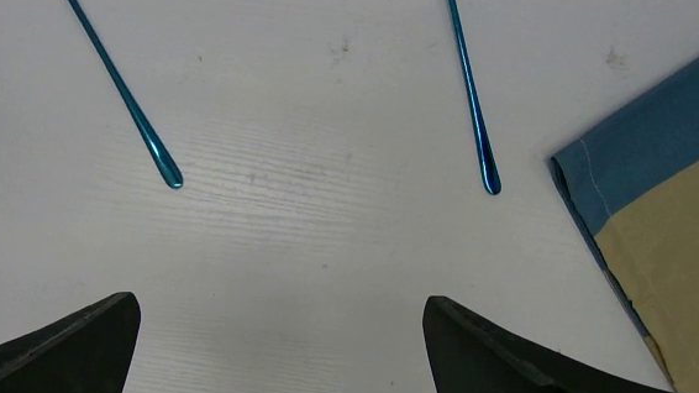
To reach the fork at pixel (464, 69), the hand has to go right.
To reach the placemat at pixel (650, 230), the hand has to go right.
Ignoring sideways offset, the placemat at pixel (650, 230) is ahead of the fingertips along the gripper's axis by 14.4 centimeters.
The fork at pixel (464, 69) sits 32.4 centimeters from the camera.
